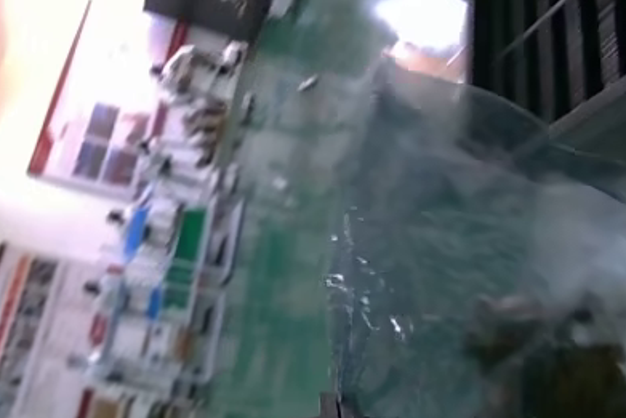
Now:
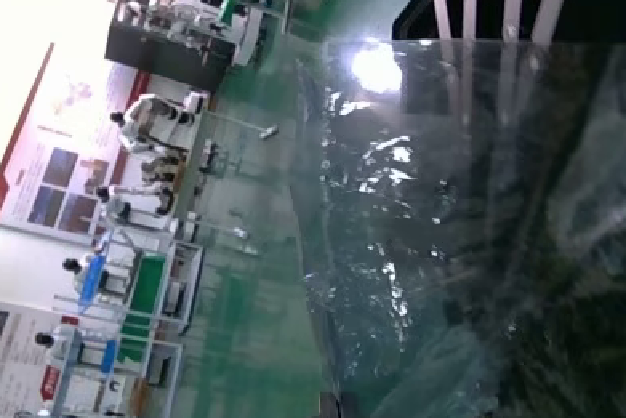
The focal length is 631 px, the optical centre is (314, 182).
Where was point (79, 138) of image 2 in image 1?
[120, 92]
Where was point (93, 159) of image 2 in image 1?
[134, 112]
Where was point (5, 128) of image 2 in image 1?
[48, 83]
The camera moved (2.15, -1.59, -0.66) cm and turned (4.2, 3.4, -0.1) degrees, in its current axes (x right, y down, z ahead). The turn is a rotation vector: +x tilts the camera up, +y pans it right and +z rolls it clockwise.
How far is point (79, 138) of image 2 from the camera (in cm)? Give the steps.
Match in image 1: (120, 92)
Lens distortion: small
Corrected for the turn = (120, 92) rotated by (-4.2, -3.4, 0.1) degrees = (80, 137)
Disparity in x = 80 - 79 = 1 px, too small to triangulate
Estimated depth ≈ 803.1 cm
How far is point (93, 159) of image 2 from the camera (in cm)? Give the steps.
Match in image 1: (134, 112)
Lens distortion: small
Corrected for the turn = (134, 112) rotated by (-4.2, -3.4, 0.1) degrees = (94, 157)
Disparity in y = 157 - 159 = -2 px, too small to triangulate
Estimated depth ≈ 803.1 cm
